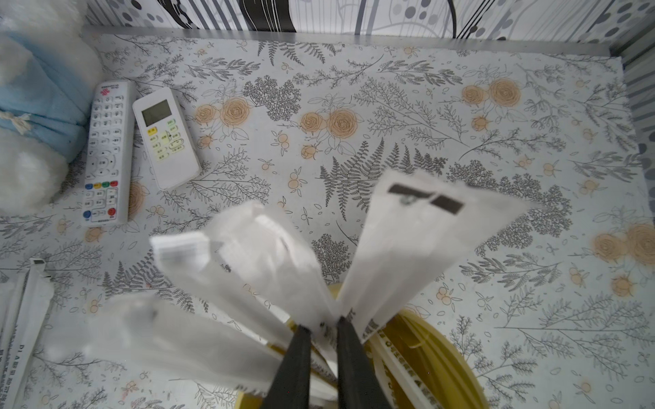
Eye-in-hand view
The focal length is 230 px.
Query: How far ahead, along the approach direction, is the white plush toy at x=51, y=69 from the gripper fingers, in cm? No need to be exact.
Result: 22
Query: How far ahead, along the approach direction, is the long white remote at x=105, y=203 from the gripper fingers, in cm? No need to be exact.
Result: 18
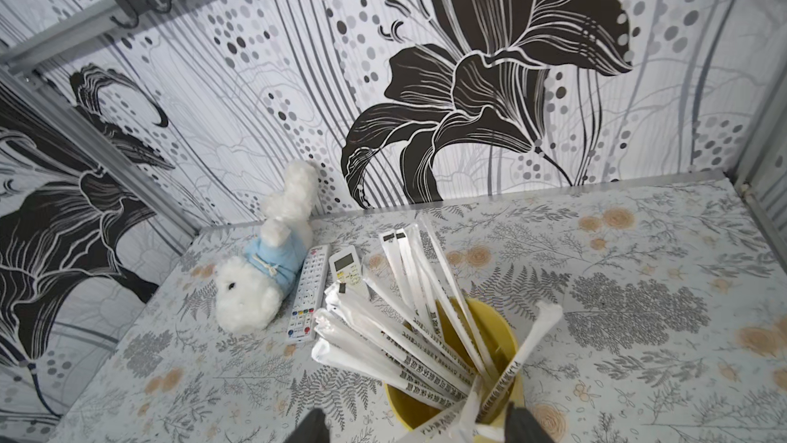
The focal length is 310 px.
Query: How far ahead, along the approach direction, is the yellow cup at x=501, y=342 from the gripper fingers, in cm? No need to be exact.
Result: 16
